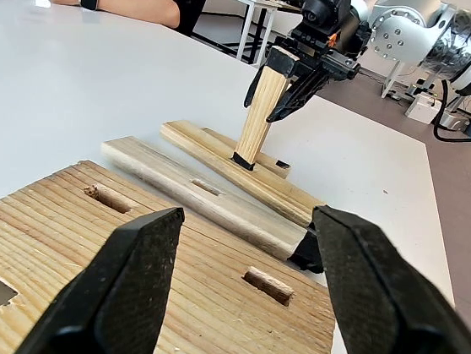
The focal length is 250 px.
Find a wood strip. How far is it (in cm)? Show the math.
Position in the image: (262, 227)
Edges: (106, 141), (295, 246)
Size in pixels = sqrt((295 - 106)^2 + (246 - 141)^2) = 216 px
Actual size: about 20.2 cm
Distance = focal length * actual size / size in pixels = 250 * 20.2 / 216 = 23.4 cm
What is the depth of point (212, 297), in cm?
15.3
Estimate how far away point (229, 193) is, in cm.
24.8
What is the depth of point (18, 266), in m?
0.134
